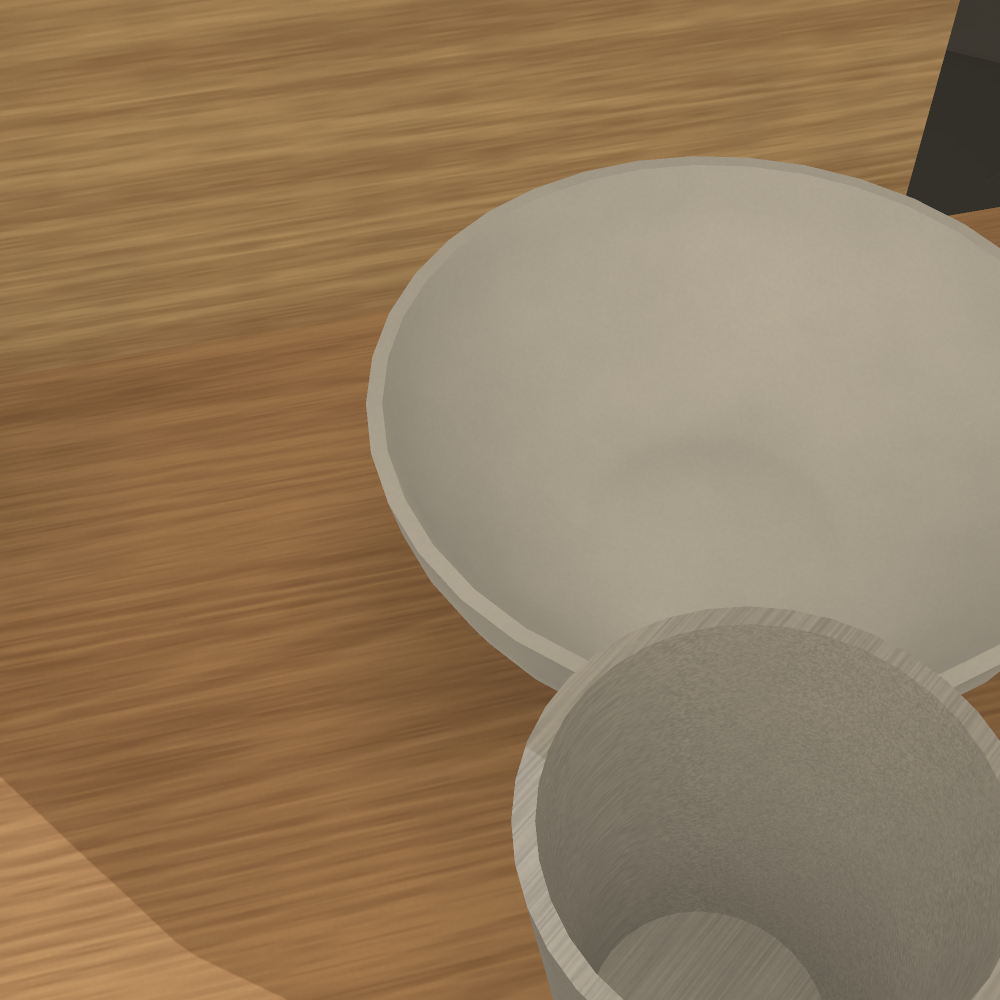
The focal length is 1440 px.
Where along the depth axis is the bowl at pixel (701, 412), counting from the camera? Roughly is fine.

32 cm

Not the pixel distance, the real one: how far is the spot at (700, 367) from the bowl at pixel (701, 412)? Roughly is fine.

1 cm

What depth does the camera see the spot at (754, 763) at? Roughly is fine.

22 cm

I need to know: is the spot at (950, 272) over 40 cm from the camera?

no

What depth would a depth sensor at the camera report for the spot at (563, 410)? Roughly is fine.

32 cm

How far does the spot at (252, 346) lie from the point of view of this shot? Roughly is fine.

34 cm

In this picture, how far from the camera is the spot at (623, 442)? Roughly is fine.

32 cm

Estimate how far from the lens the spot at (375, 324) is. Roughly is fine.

35 cm

